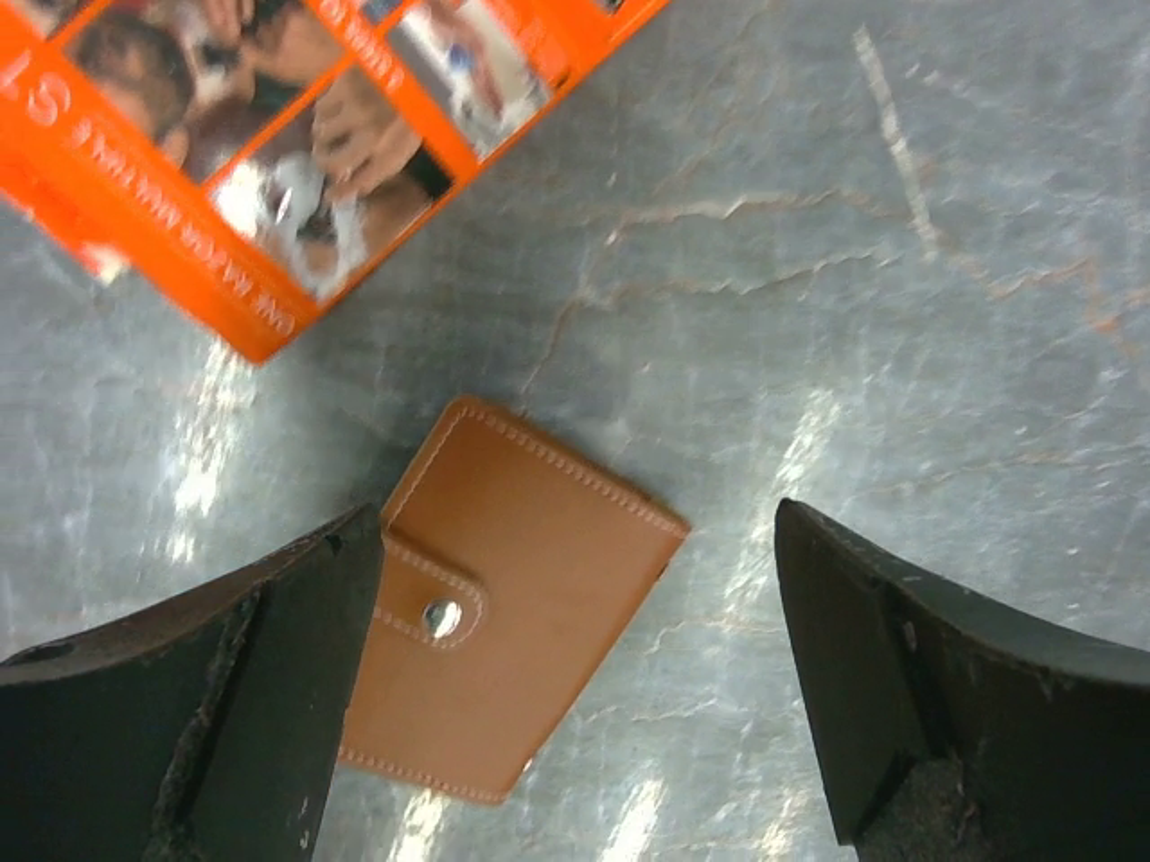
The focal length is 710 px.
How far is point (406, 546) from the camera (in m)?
0.18
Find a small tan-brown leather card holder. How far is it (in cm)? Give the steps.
Pixel: (525, 555)
Edges: (377, 770), (577, 455)
Apparent span = √((577 − 377)² + (770 − 455)²) = 373 px
Real span ≈ 10.6 cm
Distance from the camera = focal length × real span ÷ apparent span = 710 × 10.6 ÷ 373 = 20.2 cm
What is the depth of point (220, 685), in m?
0.08
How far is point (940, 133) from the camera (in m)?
0.20
